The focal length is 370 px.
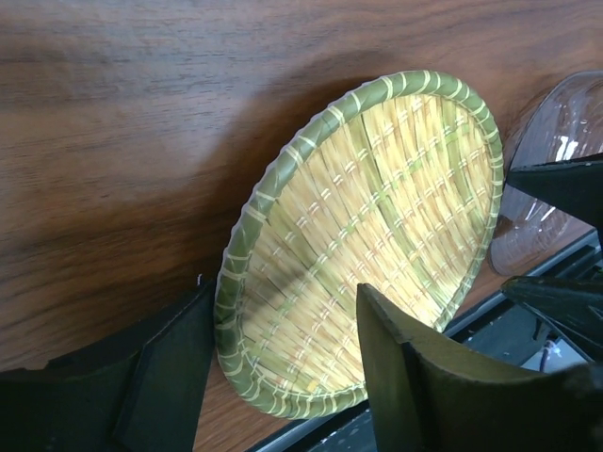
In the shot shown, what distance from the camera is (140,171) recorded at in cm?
11.7

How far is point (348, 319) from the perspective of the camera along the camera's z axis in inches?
7.46

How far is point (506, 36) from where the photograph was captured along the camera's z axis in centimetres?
19.6

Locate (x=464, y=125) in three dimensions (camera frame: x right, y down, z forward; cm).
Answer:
(7.5, -4.9, 17.4)

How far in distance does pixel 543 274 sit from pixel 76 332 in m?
0.418

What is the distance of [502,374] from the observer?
0.204 ft

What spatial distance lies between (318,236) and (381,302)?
48 millimetres

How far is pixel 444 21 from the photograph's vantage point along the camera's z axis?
166 mm

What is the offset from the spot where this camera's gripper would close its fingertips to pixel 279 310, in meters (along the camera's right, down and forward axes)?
(-0.004, 0.010, 0.009)

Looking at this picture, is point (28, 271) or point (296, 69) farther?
point (296, 69)

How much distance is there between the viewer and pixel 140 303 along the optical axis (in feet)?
0.440

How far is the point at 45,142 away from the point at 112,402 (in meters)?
0.075

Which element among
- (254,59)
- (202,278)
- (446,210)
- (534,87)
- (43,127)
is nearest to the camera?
(43,127)

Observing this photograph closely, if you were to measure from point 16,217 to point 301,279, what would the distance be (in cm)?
10.1

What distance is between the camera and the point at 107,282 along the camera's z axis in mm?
124

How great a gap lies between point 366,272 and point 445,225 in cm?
5.5

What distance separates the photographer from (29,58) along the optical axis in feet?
0.300

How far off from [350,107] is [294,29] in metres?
0.034

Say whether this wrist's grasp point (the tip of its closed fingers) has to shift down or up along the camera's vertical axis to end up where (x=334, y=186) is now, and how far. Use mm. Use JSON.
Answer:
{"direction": "up", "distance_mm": 42}

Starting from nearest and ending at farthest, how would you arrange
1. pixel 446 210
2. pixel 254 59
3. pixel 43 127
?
pixel 43 127 < pixel 254 59 < pixel 446 210

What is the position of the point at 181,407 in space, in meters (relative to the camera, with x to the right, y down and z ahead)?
(-0.034, 0.048, 0.099)

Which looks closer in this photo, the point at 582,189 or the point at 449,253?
the point at 449,253

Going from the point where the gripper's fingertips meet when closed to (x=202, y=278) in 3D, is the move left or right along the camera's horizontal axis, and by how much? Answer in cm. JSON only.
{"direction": "left", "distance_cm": 3.4}

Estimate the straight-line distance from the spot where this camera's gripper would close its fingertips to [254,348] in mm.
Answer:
30

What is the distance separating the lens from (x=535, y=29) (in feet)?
0.686

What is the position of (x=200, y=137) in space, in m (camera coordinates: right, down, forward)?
(-0.036, -0.031, 0.123)

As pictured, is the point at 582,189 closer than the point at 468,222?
No
